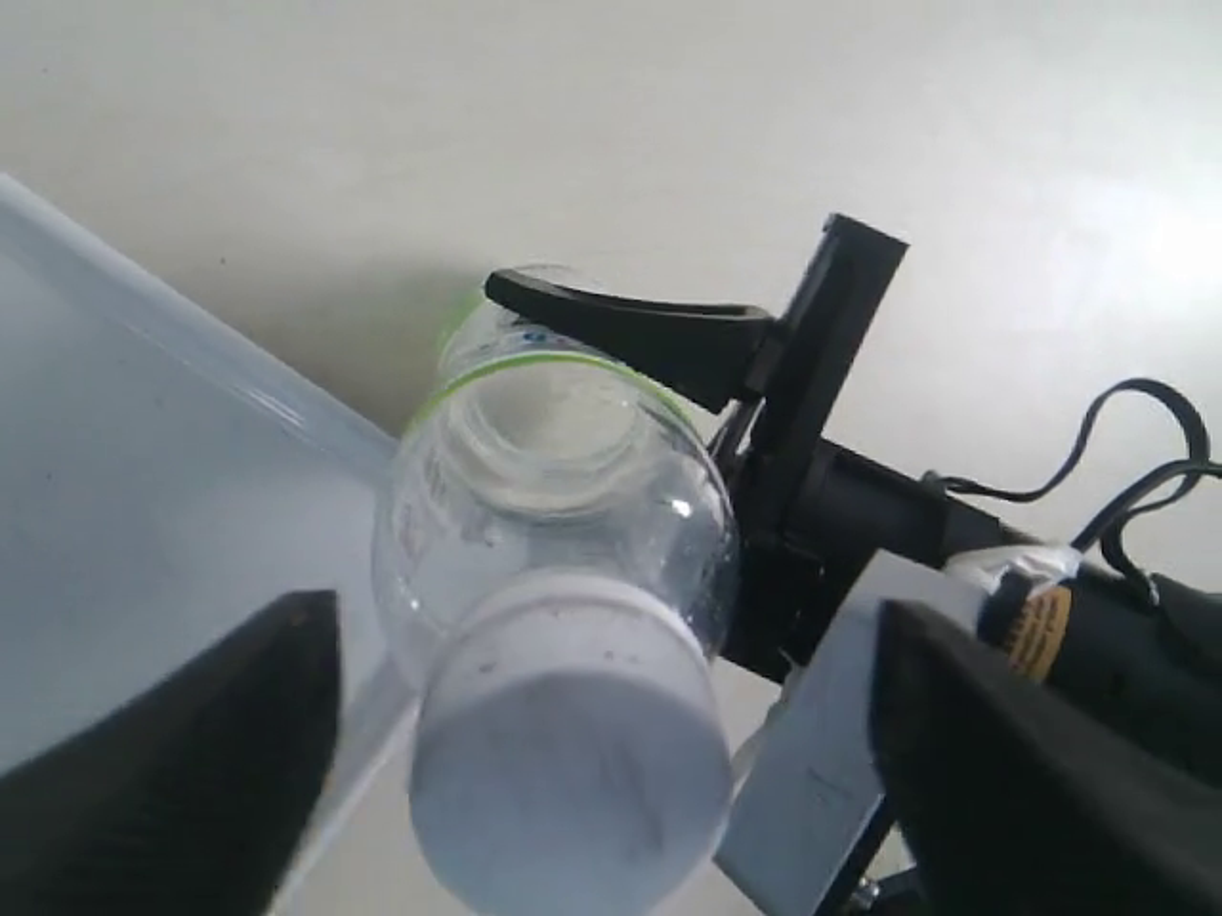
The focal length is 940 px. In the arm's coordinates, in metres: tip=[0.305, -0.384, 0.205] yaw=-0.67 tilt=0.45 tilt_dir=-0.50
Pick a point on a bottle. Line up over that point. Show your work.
Bottle: pixel (579, 733)
Where the gripper would land: (620, 666)
Offset right in the image ≈ -0.012 m
Offset up in the image ≈ 0.002 m
Image right, in the arm's axes = (cos(yaw), sin(yaw)) = (cos(-0.67), sin(-0.67)) = (0.784, -0.621)
Image up, in the arm's axes = (-sin(yaw), cos(yaw)) = (0.621, 0.784)
Move = offset right · image right + offset up · image up = -0.012 · (0.784, -0.621) + 0.002 · (0.621, 0.784) = (-0.008, 0.009) m
Goal = tip + move = (0.305, -0.384) + (-0.008, 0.009) = (0.297, -0.375) m
Length of the move = √((-0.008)² + 0.009²) = 0.012 m
Lined up already (within 0.02 m)? 0.012 < 0.02, so yes
